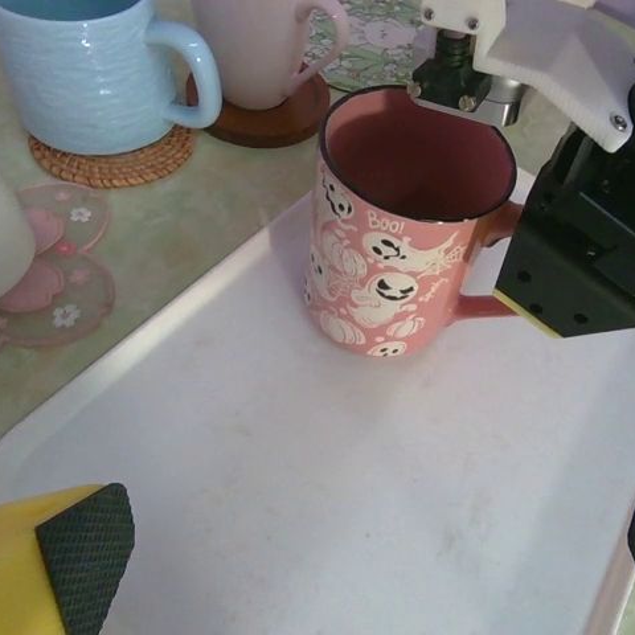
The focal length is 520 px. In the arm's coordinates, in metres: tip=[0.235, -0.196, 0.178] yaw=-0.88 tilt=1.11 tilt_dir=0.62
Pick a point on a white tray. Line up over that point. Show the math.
White tray: pixel (324, 490)
Spot straight below the gripper: (323, 588)
Offset right in the image: about -0.003 m
Offset up in the image: about 0.044 m
Image right, in the arm's axes = (cos(yaw), sin(yaw)) = (cos(-0.88), sin(-0.88)) = (0.637, -0.771)
Image up, in the arm's axes = (-sin(yaw), cos(yaw)) = (0.771, 0.637)
Move = offset right * image right + offset up * image up = -0.003 * (0.637, -0.771) + 0.044 * (0.771, 0.637) = (0.032, 0.030) m
Goal = tip + move = (0.235, -0.196) + (0.032, 0.030) = (0.267, -0.166) m
Length of the move = sqrt(0.032^2 + 0.030^2) = 0.044 m
Already lined up (within 0.02 m)? 0.044 >= 0.02, so no
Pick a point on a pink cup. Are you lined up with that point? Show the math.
Pink cup: pixel (416, 181)
Spot straight below the gripper: (323, 588)
Offset right in the image: about 0.029 m
Offset up in the image: about 0.183 m
Image right, in the arm's axes = (cos(yaw), sin(yaw)) = (cos(-0.88), sin(-0.88)) = (0.637, -0.771)
Image up, in the arm's axes = (-sin(yaw), cos(yaw)) = (0.771, 0.637)
Move = offset right * image right + offset up * image up = 0.029 * (0.637, -0.771) + 0.183 * (0.771, 0.637) = (0.160, 0.094) m
Goal = tip + move = (0.235, -0.196) + (0.160, 0.094) = (0.395, -0.102) m
Length of the move = sqrt(0.160^2 + 0.094^2) = 0.186 m
Lined up (within 0.02 m)? 0.186 >= 0.02, so no
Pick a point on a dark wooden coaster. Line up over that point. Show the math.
Dark wooden coaster: pixel (281, 126)
Spot straight below the gripper: (323, 588)
Offset right in the image: about -0.055 m
Offset up in the image: about 0.302 m
Image right, in the arm's axes = (cos(yaw), sin(yaw)) = (cos(-0.88), sin(-0.88)) = (0.637, -0.771)
Image up, in the arm's axes = (-sin(yaw), cos(yaw)) = (0.771, 0.637)
Move = offset right * image right + offset up * image up = -0.055 * (0.637, -0.771) + 0.302 * (0.771, 0.637) = (0.198, 0.235) m
Goal = tip + move = (0.235, -0.196) + (0.198, 0.235) = (0.433, 0.039) m
Length of the move = sqrt(0.198^2 + 0.235^2) = 0.307 m
Already lined up (within 0.02 m)? 0.307 >= 0.02, so no
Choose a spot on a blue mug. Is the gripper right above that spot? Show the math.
Blue mug: pixel (86, 62)
Spot straight below the gripper: (323, 588)
Offset right in the image: about -0.156 m
Offset up in the image: about 0.249 m
Image right, in the arm's axes = (cos(yaw), sin(yaw)) = (cos(-0.88), sin(-0.88)) = (0.637, -0.771)
Image up, in the arm's axes = (-sin(yaw), cos(yaw)) = (0.771, 0.637)
Move = offset right * image right + offset up * image up = -0.156 * (0.637, -0.771) + 0.249 * (0.771, 0.637) = (0.093, 0.279) m
Goal = tip + move = (0.235, -0.196) + (0.093, 0.279) = (0.328, 0.083) m
Length of the move = sqrt(0.093^2 + 0.279^2) = 0.294 m
Lined up (within 0.02 m)? 0.294 >= 0.02, so no
